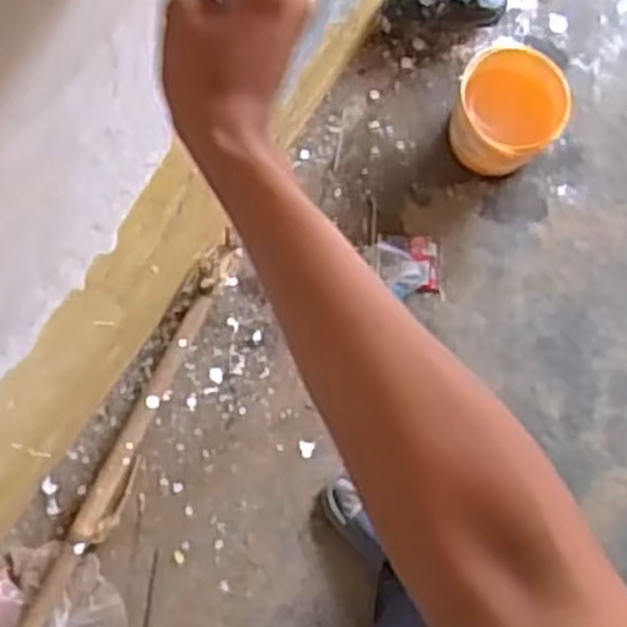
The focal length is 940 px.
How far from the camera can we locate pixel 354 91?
1.48 meters

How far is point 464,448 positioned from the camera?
39.6 centimetres

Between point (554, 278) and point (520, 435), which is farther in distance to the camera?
point (554, 278)

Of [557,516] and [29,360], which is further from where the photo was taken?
[29,360]

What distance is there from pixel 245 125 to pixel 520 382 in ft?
3.46

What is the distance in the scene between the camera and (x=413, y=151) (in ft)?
4.84

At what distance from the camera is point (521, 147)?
1344mm

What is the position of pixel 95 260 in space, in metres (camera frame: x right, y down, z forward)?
(-0.219, -0.054, 0.961)

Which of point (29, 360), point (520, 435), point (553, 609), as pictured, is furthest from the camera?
point (29, 360)

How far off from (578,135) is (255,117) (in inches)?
43.63

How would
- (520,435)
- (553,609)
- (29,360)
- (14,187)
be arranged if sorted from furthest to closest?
(29,360) > (14,187) > (520,435) > (553,609)

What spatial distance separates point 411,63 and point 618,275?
1.523 ft

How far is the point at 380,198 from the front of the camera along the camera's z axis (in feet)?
4.84

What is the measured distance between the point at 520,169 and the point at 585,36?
246 millimetres

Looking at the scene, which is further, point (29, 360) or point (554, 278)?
point (554, 278)

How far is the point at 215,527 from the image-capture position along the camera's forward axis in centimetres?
139.0

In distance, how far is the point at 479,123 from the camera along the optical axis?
4.372 ft

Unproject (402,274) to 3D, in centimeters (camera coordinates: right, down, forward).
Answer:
(13.7, -6.0, 143.8)

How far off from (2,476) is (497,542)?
0.91 meters

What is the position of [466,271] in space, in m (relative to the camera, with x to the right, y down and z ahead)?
(0.241, -0.066, 1.463)

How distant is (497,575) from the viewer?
370 mm

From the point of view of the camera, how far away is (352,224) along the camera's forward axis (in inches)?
58.05

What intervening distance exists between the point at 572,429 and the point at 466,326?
0.23 meters
